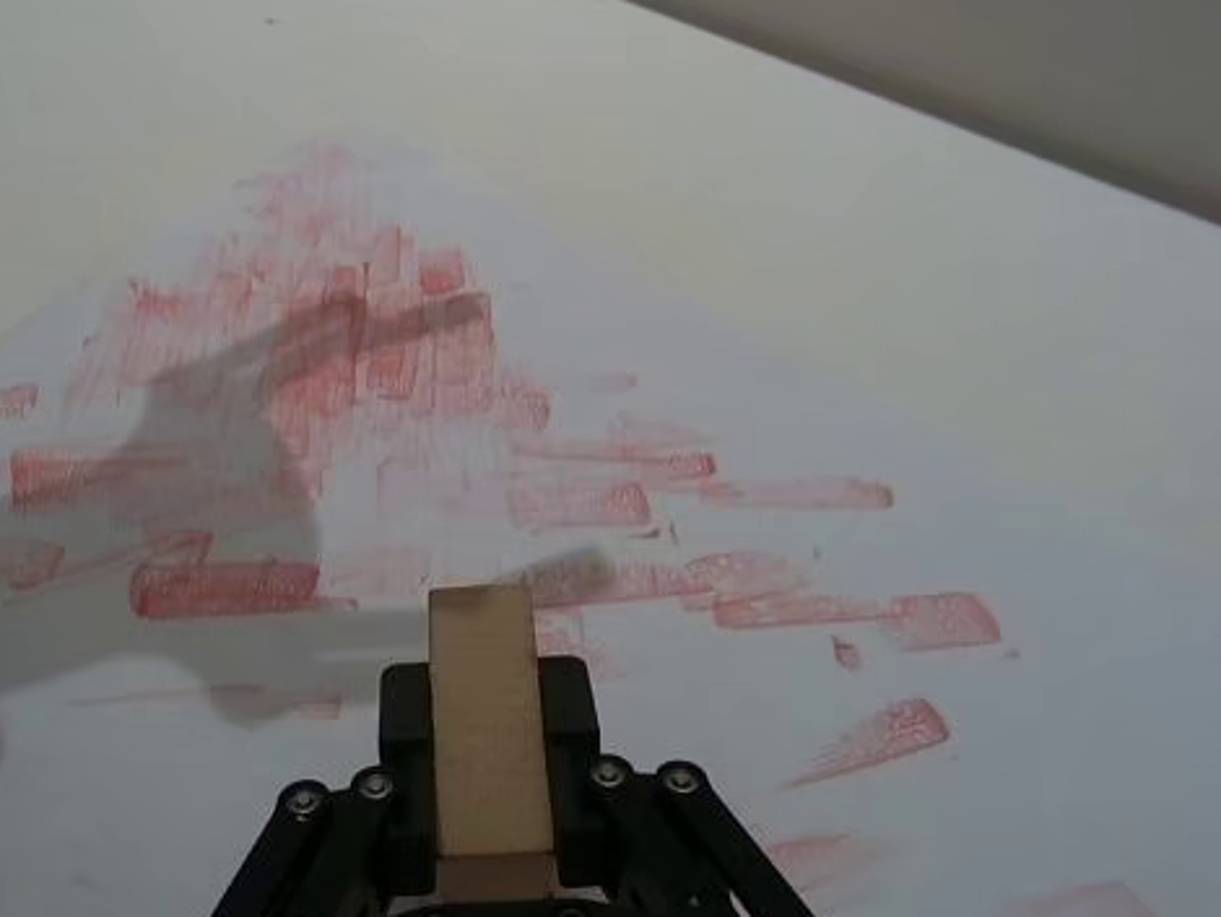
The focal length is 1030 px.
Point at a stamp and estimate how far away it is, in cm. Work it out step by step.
Position in the image: (487, 726)
Edge pixels: (432, 746), (546, 738)
Size in pixels = √((546 − 432)² + (746 − 738)²) = 114 px
Real size ≈ 1.7 cm
Distance = focal length × real size / size in pixels = 1030 × 1.7 / 114 = 15.4 cm
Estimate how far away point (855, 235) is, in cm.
28.6
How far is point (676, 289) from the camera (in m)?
0.275
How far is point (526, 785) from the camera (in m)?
0.147
